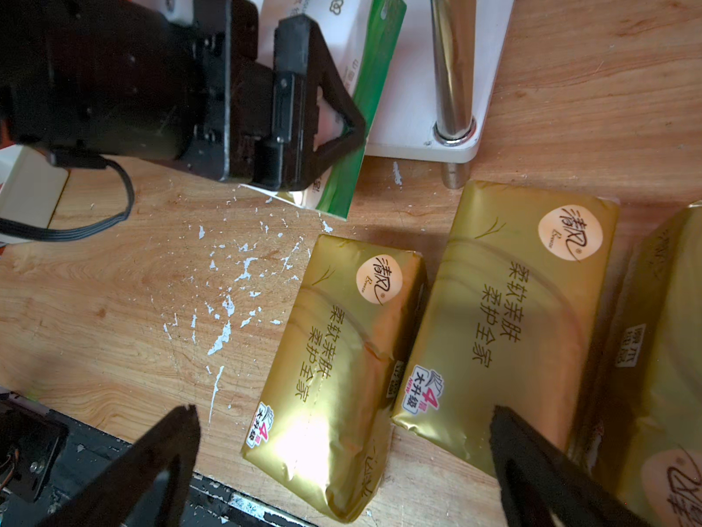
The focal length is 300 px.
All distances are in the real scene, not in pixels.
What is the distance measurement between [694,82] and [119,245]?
0.659 metres

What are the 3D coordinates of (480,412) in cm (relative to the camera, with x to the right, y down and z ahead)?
(6.7, 7.2, 15.6)

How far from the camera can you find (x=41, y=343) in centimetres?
42.1

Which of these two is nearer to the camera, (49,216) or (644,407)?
(644,407)

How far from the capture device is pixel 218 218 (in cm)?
37.6

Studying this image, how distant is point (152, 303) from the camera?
369 mm

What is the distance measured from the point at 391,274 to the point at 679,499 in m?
0.155

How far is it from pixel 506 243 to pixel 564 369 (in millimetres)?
69

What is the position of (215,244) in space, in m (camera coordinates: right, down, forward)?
(-0.169, -0.022, 0.364)

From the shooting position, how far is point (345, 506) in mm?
171

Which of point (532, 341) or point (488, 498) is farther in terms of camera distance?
point (488, 498)

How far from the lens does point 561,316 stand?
6.22 inches

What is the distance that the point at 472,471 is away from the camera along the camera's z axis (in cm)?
21.1

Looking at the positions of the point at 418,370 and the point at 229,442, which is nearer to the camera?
the point at 418,370

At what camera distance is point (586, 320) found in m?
0.157

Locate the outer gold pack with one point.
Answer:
(701, 365)

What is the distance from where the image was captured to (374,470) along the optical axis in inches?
7.63

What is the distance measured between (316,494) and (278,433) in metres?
0.038
